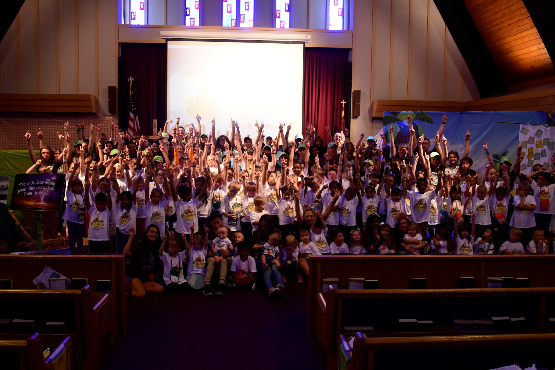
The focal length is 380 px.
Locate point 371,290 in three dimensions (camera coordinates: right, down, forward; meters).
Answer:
(0.71, 0.79, 2.87)

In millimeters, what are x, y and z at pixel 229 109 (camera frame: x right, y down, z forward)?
(-1256, -2002, 10062)

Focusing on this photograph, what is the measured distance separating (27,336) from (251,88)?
831 centimetres

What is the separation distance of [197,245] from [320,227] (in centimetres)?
172

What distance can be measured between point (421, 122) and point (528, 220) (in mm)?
3399

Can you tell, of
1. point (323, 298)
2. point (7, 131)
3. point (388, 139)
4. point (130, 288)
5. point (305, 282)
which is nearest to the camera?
point (323, 298)

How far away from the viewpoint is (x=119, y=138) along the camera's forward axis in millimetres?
7293

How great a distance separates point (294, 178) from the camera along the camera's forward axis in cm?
629

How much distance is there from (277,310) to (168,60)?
784 cm

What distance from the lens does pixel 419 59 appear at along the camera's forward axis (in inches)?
424

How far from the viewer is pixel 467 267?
3.66m

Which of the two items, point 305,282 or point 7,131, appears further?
point 7,131

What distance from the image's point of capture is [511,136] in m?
7.31

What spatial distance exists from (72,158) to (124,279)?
396 centimetres

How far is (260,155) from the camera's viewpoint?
7.66 meters

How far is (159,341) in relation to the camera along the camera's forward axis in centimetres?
350

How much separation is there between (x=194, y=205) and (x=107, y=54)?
7.01 m

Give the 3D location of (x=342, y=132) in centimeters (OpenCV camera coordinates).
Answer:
(148, -119, 866)

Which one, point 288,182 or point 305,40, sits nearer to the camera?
point 288,182

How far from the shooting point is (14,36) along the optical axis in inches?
399

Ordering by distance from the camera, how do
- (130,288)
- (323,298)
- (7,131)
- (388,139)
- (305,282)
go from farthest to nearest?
(7,131) > (388,139) > (305,282) > (130,288) > (323,298)

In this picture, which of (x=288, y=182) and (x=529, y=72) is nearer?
(x=288, y=182)

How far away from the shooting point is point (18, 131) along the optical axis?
10.1 metres
